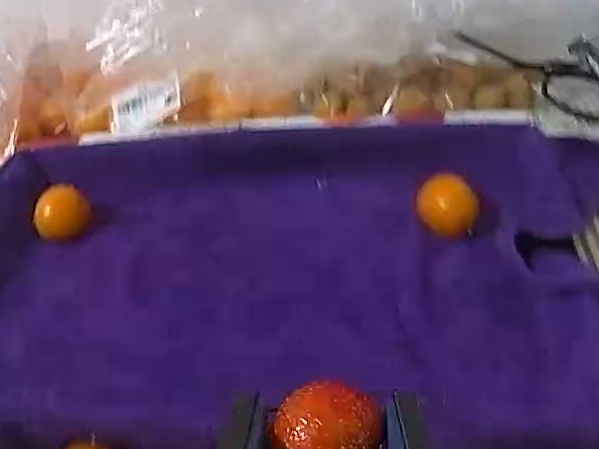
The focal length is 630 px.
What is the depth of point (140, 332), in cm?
29.8
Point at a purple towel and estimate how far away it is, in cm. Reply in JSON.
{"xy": [264, 264], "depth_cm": 32.6}
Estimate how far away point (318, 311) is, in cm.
29.5
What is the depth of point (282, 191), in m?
0.37
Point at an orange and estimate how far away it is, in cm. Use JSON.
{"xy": [444, 200], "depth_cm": 31.3}
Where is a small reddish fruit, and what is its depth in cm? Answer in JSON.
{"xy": [325, 424], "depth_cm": 10.7}
